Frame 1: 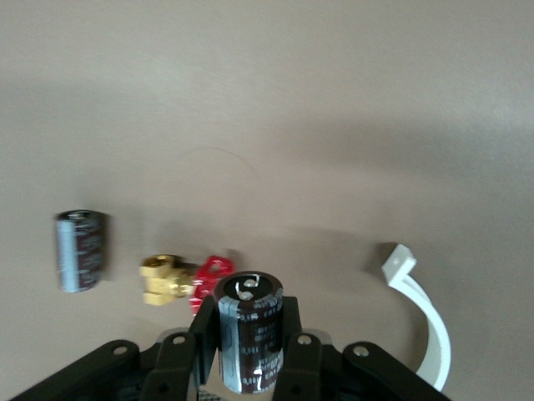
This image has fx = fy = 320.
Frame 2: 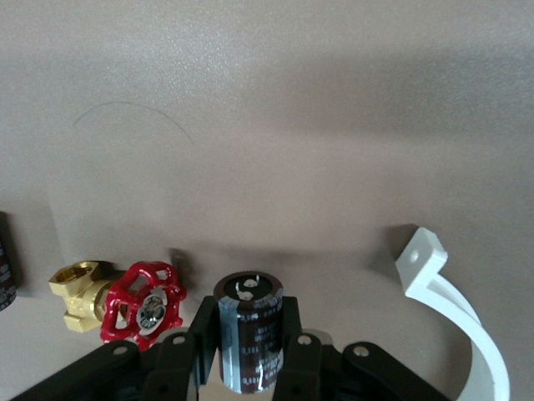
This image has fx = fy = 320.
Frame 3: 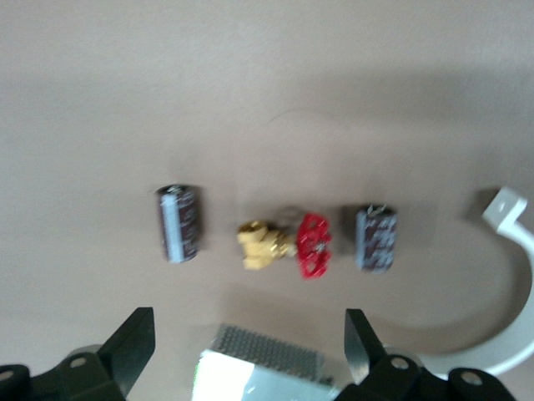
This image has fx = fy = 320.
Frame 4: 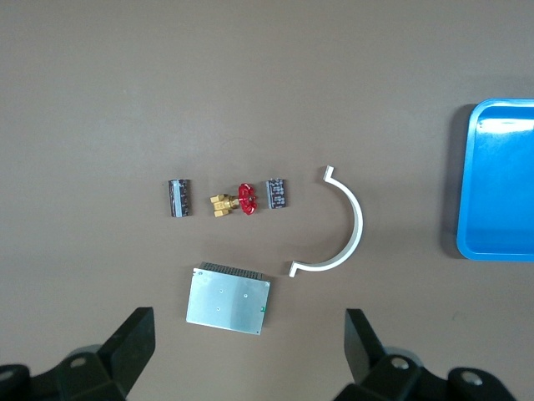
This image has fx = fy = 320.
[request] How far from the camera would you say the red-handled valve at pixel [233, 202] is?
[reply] 534 millimeters
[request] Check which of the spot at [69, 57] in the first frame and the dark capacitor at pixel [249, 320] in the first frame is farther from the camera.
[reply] The spot at [69, 57] in the first frame
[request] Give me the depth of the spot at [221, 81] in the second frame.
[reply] 148 millimeters
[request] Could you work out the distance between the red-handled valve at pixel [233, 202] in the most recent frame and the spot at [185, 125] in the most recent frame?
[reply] 152 millimeters
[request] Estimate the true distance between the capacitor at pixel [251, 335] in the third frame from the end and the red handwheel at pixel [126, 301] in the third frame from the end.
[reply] 63 millimeters
